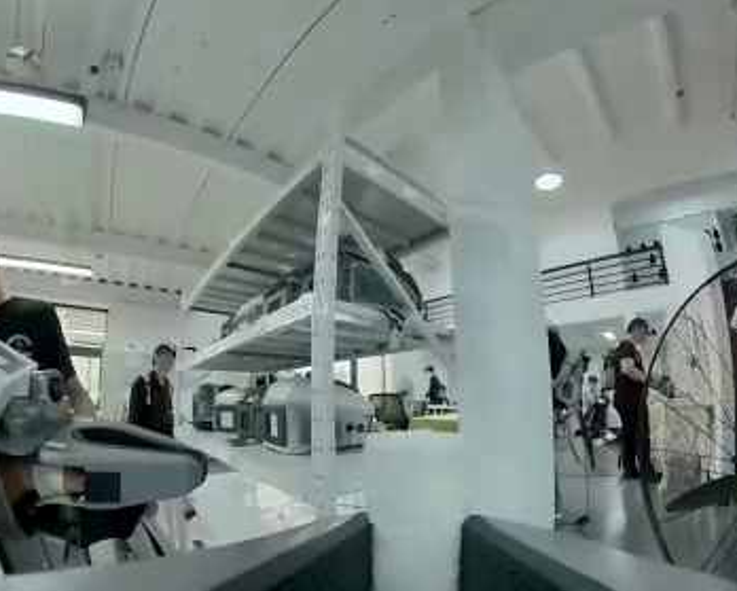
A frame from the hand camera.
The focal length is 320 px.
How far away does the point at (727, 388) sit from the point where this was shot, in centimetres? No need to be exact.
Somewhere near 124 cm.
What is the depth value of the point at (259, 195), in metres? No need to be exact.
About 2.75 m from the camera.
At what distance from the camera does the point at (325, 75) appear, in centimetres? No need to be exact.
Roughly 166 cm from the viewpoint.
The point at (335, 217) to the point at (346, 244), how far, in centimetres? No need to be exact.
Straight line: 16 cm.
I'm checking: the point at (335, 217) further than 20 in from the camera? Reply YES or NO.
YES
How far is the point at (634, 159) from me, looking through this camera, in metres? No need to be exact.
Looks like 4.37 m.
